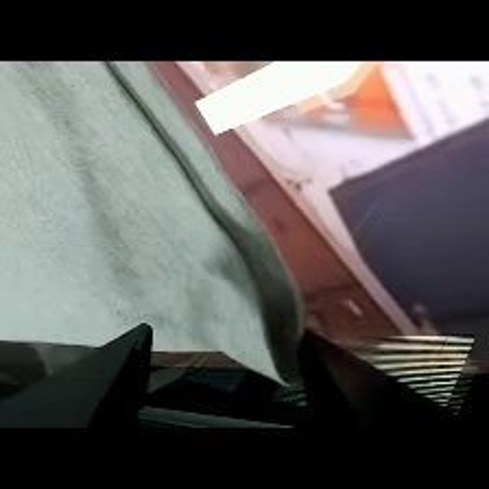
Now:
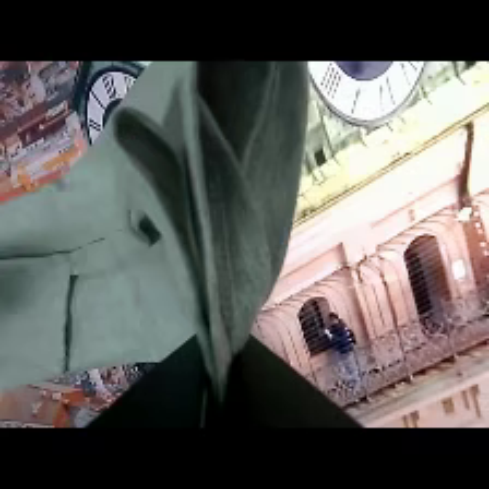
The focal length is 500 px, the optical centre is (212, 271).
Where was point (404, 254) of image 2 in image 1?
out of view
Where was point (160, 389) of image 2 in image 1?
on the gripper
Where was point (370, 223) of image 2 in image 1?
out of view
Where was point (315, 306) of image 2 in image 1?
out of view
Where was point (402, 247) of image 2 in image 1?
out of view
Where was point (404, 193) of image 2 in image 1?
out of view
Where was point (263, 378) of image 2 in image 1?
on the gripper
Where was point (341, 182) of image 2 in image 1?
out of view
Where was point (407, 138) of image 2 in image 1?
out of view
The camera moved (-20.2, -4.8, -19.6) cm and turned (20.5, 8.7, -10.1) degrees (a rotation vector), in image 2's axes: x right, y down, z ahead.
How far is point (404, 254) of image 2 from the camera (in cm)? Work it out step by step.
Match in image 1: out of view, so can't triangulate
Depth ~ 35.4 cm
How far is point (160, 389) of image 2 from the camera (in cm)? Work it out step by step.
Match in image 1: it moves with the camera, so can't triangulate
Depth ~ 11.5 cm
